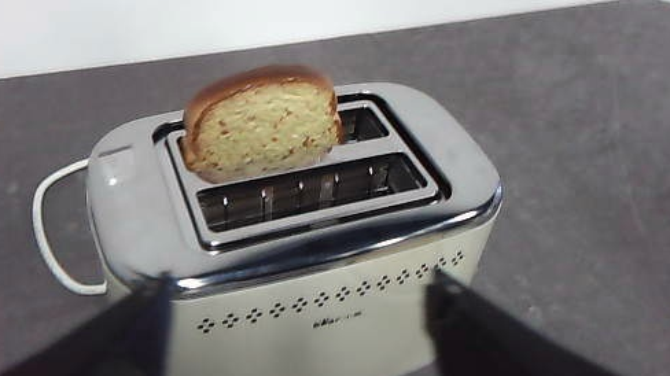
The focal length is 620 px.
Relative to my fingers, the bread is on my left.
Depth-wise, along the approach, the toaster lies in front of the fingers by 7.1 inches.
The off-center distance of the brown crust from the gripper centerline is 0.6 inches left.
The gripper's remaining advance to be level with the brown crust is 10.5 inches.
Moving straight along its axis, the tool tip reaches the level of the bread after 10.5 inches.
